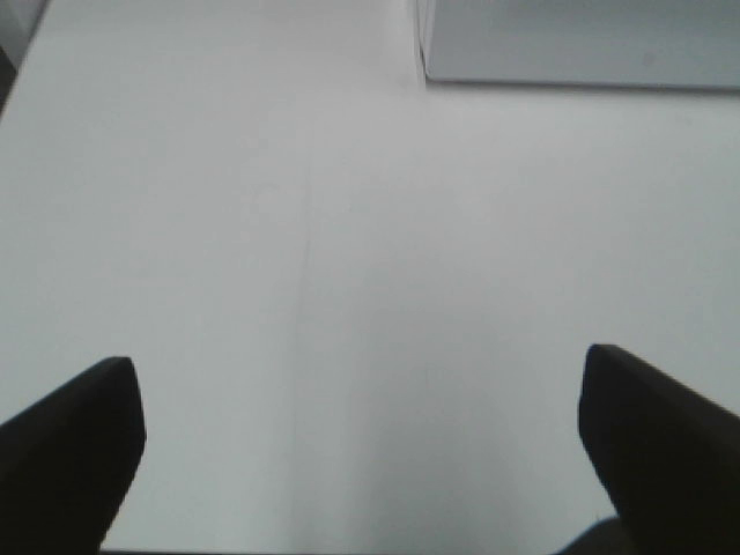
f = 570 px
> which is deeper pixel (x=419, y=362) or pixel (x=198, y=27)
pixel (x=198, y=27)
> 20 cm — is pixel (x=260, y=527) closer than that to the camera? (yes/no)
No
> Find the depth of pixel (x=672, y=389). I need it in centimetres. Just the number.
9.9
